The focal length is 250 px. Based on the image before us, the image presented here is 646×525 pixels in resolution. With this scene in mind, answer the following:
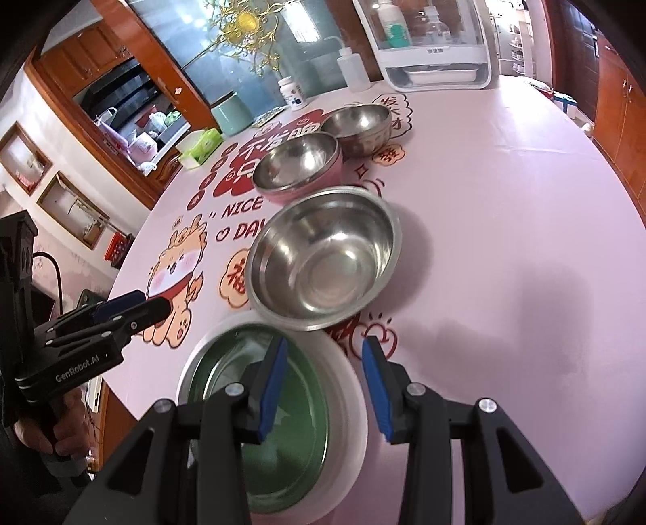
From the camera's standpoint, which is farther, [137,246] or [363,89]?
[137,246]

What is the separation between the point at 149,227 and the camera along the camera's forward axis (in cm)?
57.6

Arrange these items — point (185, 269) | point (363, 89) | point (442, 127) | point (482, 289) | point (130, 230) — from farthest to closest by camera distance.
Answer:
point (130, 230) > point (363, 89) > point (185, 269) > point (442, 127) > point (482, 289)

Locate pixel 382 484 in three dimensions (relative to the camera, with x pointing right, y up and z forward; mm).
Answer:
(47, -165, 141)

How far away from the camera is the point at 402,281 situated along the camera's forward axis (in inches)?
8.77

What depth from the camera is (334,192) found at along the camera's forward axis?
0.24 metres

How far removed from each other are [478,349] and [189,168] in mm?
856

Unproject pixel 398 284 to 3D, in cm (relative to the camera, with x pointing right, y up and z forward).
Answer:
(6.9, -0.6, 22.3)

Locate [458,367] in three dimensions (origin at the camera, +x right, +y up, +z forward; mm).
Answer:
(107, -71, 167)

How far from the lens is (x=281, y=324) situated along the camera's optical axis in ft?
0.64

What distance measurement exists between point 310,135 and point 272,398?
32.6 cm

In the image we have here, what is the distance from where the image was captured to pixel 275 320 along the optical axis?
198 mm

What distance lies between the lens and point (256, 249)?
247 millimetres

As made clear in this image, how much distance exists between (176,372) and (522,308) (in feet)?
1.33

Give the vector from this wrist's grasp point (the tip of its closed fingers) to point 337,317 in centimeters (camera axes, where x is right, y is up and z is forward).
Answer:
(0.9, 0.9, 4.6)

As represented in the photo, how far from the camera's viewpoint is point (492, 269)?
191 mm

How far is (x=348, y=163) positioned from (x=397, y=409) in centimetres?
34.7

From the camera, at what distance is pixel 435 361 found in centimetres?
17.7

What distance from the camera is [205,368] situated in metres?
0.23

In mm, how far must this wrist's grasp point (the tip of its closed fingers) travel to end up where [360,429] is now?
86

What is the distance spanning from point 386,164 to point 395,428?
32.7cm

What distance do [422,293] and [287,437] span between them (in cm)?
16.9

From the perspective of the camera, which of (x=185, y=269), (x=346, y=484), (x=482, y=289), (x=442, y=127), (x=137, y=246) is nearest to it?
(x=346, y=484)

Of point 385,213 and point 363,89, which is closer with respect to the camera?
point 385,213

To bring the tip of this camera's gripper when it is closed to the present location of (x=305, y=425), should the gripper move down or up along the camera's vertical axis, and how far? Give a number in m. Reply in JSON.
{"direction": "down", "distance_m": 0.077}

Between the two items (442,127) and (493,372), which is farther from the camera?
(442,127)

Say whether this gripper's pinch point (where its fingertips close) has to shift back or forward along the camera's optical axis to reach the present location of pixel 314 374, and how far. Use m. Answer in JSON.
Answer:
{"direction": "forward", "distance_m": 0.040}
